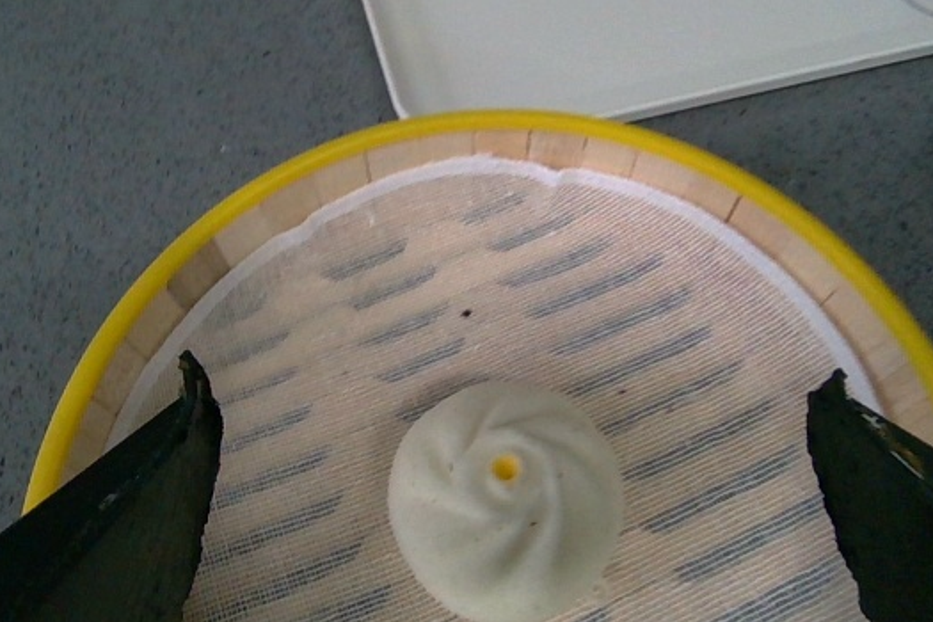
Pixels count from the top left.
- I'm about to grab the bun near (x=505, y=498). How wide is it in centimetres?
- 5.5 centimetres.
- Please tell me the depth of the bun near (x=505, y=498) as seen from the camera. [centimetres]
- 15.8 centimetres.
